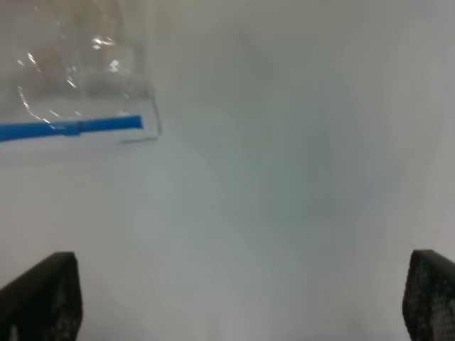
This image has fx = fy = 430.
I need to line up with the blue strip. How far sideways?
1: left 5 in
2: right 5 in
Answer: 1: left 5 in
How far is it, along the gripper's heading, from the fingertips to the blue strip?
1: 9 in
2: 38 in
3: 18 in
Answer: 1: 9 in
